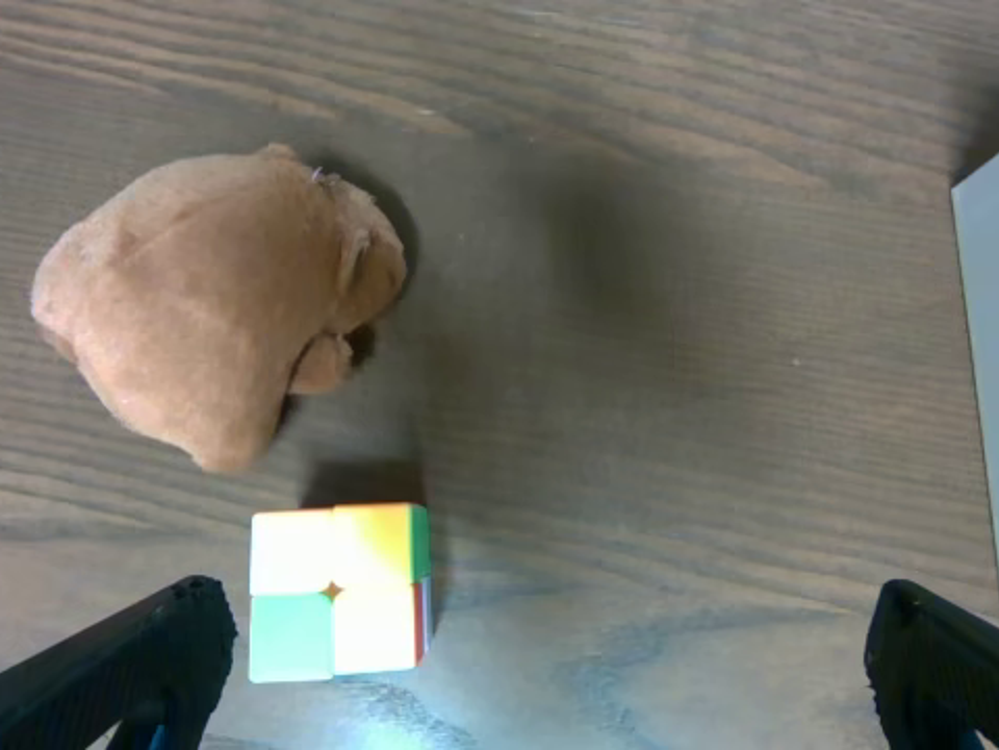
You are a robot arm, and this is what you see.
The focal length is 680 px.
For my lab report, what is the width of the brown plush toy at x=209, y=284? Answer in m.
Roughly 0.098m.
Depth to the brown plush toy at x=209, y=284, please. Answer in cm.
Around 19.0cm.
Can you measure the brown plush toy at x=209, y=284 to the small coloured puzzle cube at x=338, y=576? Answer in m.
Close to 0.093m.
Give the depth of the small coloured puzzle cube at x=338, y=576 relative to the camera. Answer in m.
The depth is 0.204m.
